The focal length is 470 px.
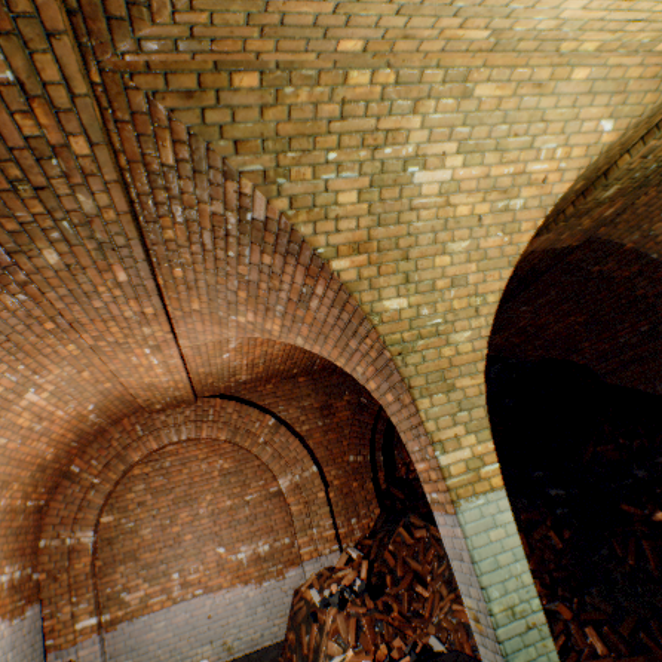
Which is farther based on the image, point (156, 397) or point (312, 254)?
point (156, 397)

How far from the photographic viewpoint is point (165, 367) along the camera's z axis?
20.5 feet

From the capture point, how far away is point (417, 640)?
19.2 ft

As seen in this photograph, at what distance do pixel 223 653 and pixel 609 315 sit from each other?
8.23 meters

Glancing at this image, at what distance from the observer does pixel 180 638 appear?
764cm

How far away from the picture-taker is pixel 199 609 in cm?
783

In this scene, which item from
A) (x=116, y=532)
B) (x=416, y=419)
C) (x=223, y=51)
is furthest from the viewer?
(x=116, y=532)

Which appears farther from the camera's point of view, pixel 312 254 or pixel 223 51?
pixel 312 254

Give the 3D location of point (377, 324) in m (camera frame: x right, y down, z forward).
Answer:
(0.37, -0.05, 3.65)

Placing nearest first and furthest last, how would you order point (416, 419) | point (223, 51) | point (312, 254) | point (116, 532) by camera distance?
point (223, 51) → point (312, 254) → point (416, 419) → point (116, 532)

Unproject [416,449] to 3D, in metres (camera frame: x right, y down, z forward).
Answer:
(0.74, 1.02, 4.02)

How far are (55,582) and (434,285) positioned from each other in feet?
24.1

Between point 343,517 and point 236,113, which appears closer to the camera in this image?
point 236,113

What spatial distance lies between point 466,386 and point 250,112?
258 cm

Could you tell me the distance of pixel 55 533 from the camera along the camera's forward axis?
747 centimetres

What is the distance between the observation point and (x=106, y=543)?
313 inches

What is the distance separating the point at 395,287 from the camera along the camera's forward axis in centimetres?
363

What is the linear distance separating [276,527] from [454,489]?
5.68m

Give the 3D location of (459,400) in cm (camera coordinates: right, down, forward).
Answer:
(106, 57, 384)

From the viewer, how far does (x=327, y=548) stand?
8082 mm

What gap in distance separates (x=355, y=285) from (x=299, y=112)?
4.10 feet

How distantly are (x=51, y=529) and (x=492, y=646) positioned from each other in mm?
6857

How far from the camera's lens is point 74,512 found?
7.63 m
